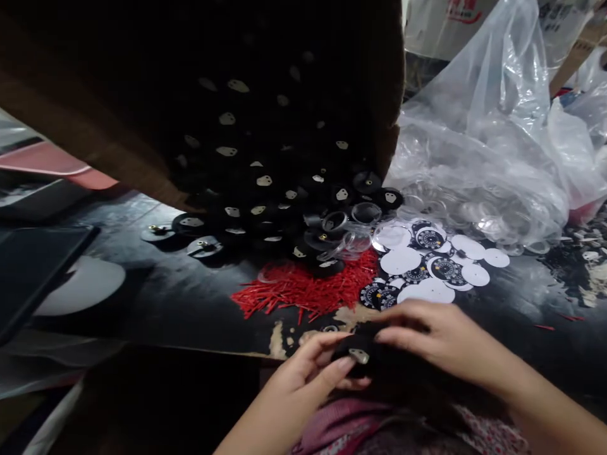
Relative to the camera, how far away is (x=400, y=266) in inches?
10.87

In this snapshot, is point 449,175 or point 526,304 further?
point 449,175

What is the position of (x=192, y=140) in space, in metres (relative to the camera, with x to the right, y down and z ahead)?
(-0.148, -0.174, 0.391)

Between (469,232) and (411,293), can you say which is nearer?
(411,293)

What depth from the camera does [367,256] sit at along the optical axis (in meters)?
0.304

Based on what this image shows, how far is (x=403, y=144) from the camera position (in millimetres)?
312

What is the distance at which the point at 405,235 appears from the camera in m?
0.296

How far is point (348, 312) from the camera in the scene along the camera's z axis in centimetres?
27.1

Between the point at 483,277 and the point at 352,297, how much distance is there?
0.204 metres

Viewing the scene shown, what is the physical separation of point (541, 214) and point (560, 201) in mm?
43

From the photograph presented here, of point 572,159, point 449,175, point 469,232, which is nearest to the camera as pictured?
point 572,159

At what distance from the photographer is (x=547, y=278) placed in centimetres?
20.5

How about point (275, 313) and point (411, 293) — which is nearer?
point (411, 293)

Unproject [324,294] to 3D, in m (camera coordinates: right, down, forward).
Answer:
(0.027, 0.120, 0.286)

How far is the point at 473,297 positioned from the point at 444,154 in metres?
0.359

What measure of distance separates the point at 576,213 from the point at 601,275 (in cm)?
14.6

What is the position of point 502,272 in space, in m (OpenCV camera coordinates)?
(0.302, 0.100, 0.235)

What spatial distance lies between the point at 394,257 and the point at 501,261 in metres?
0.187

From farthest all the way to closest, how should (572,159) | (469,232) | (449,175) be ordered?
(449,175) → (469,232) → (572,159)

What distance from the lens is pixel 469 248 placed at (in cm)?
27.0

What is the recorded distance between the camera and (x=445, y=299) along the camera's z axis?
0.779 feet

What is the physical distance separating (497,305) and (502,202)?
23.3cm

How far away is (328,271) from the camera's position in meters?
0.292
